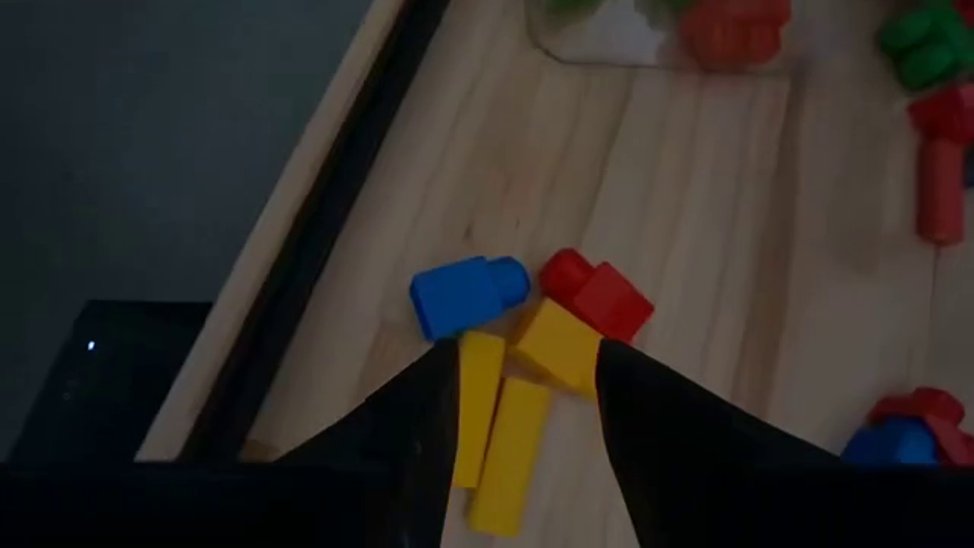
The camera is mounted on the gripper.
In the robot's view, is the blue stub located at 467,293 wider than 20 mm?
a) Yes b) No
a
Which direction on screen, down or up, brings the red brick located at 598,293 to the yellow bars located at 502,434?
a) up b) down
b
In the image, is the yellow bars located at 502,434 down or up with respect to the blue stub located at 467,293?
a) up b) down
b
